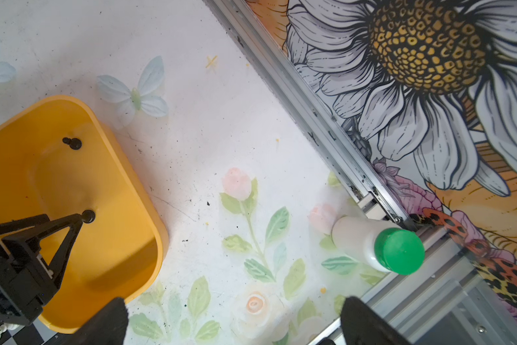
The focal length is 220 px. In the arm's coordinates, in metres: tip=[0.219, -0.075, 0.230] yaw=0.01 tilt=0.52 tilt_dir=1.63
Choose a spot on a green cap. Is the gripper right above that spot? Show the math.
Green cap: pixel (399, 249)
Where the gripper would land: (236, 229)
Error right in the image ≈ 0.155 m
Error up in the image ≈ -0.003 m
Image right, in the arm's axes = (cos(yaw), sin(yaw)) = (cos(0.01), sin(0.01)) = (1.000, 0.010)
Image up, in the arm's axes = (-sin(yaw), cos(yaw)) = (-0.010, 1.000)
Move = error right · image right + error up · image up = 0.155 · (1.000, 0.010) + (-0.003) · (-0.010, 1.000) = (0.155, -0.001) m
Goal = tip + move = (0.219, -0.075) + (0.155, -0.001) = (0.374, -0.076) m
Distance to move = √(0.155² + (-0.001)²) = 0.155 m
Lined up (within 0.02 m)? 0.155 ≥ 0.02, so no
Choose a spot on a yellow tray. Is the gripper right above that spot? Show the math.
Yellow tray: pixel (35, 177)
Where the gripper would land: (236, 229)
Error right in the image ≈ -0.293 m
Error up in the image ≈ 0.070 m
Image right, in the arm's axes = (cos(yaw), sin(yaw)) = (cos(0.01), sin(0.01)) = (1.000, 0.010)
Image up, in the arm's axes = (-sin(yaw), cos(yaw)) = (-0.010, 1.000)
Move = error right · image right + error up · image up = -0.293 · (1.000, 0.010) + 0.070 · (-0.010, 1.000) = (-0.294, 0.067) m
Goal = tip + move = (0.219, -0.075) + (-0.294, 0.067) = (-0.075, -0.008) m
Distance to move = √((-0.294)² + 0.067²) = 0.302 m
Lined up (within 0.02 m)? 0.302 ≥ 0.02, so no
